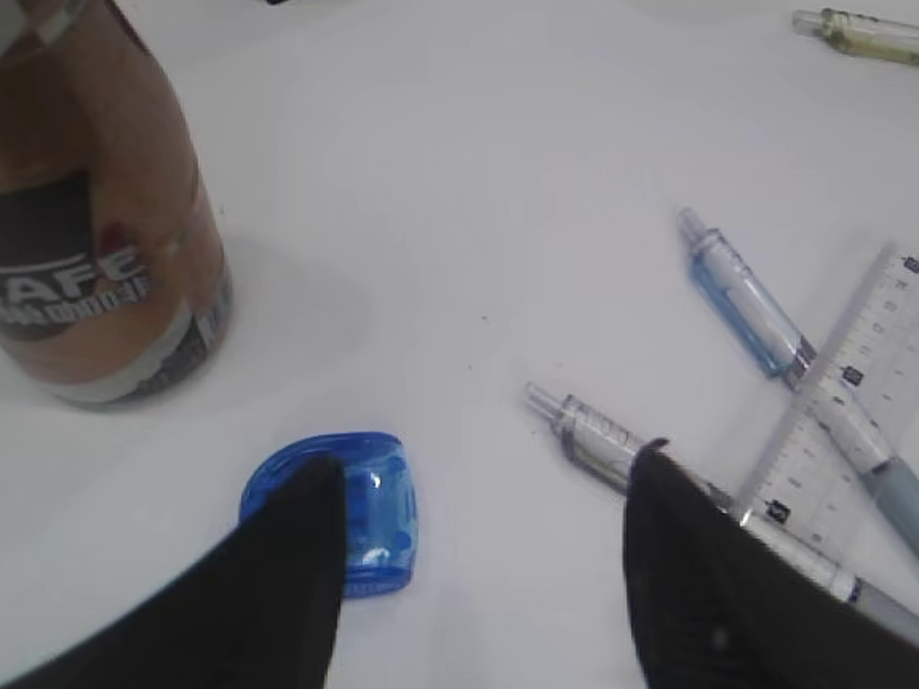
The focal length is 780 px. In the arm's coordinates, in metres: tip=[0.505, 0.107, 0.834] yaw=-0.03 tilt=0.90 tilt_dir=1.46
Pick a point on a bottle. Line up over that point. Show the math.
Bottle: pixel (96, 277)
Spot straight below the gripper: (443, 604)
Error right in the picture ≈ -0.077 m
Error up in the picture ≈ 0.051 m
Picture right, in the arm's axes = (cos(yaw), sin(yaw)) = (cos(-0.03), sin(-0.03)) = (1.000, -0.030)
Picture up, in the arm's axes = (-sin(yaw), cos(yaw)) = (0.030, 1.000)
Move = error right · picture right + error up · picture up = -0.077 · (1.000, -0.030) + 0.051 · (0.030, 1.000) = (-0.075, 0.053) m
Goal = tip + move = (0.505, 0.107) + (-0.075, 0.053) = (0.430, 0.160) m
Distance to move = √((-0.075)² + 0.053²) = 0.092 m
Lined up before moving (within 0.02 m)? 0.092 ≥ 0.02, so no
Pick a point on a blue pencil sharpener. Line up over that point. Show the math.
Blue pencil sharpener: pixel (381, 489)
Spot straight below the gripper: (443, 604)
Error right in the picture ≈ -0.018 m
Error up in the picture ≈ 0.023 m
Picture right, in the arm's axes = (cos(yaw), sin(yaw)) = (cos(-0.03), sin(-0.03)) = (1.000, -0.030)
Picture up, in the arm's axes = (-sin(yaw), cos(yaw)) = (0.030, 1.000)
Move = error right · picture right + error up · picture up = -0.018 · (1.000, -0.030) + 0.023 · (0.030, 1.000) = (-0.017, 0.024) m
Goal = tip + move = (0.505, 0.107) + (-0.017, 0.024) = (0.488, 0.131) m
Distance to move = √((-0.017)² + 0.024²) = 0.029 m
Lined up before moving (within 0.02 m)? 0.029 ≥ 0.02, so no
